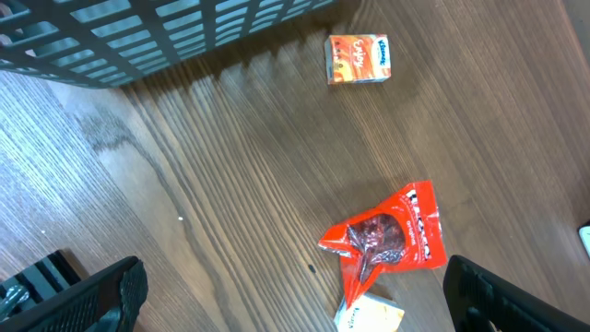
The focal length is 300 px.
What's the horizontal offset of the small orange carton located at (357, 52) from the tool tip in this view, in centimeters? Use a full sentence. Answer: The lateral offset of the small orange carton located at (357, 52) from the gripper fingertips is 7.3 centimeters to the right.
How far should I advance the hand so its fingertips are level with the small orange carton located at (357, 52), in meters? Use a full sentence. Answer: Depth-wise, along the approach, the small orange carton located at (357, 52) lies in front of the fingers by 0.300 meters.
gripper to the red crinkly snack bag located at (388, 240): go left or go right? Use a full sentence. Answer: For alignment with the red crinkly snack bag located at (388, 240), the direction of travel is right.
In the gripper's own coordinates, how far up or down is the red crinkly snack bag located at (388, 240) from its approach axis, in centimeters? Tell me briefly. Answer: It's 15.4 centimeters down.
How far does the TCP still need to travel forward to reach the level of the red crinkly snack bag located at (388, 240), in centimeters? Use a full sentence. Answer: Measured along the approach axis, the fingertips are short of the red crinkly snack bag located at (388, 240) by 20.0 centimeters.
